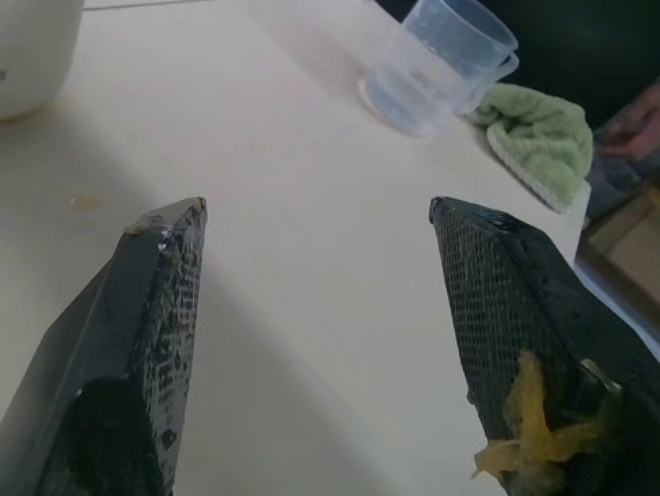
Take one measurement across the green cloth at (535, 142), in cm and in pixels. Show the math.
Physical size ≈ 8.7 cm
Edge pixels: (511, 169), (571, 104)
Size in the image = √((571 − 511)² + (169 − 104)²) = 88 px
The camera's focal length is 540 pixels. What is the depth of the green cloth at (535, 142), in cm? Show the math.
Depth = focal length × physical size ÷ size in the image = 540 × 8.7 ÷ 88 = 53.4 cm
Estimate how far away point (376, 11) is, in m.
0.718
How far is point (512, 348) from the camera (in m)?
0.071
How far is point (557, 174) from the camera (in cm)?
50.2
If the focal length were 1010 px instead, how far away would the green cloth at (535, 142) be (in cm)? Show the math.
Depth = focal length × physical size ÷ size in the image = 1010 × 8.7 ÷ 88 = 99.9 cm
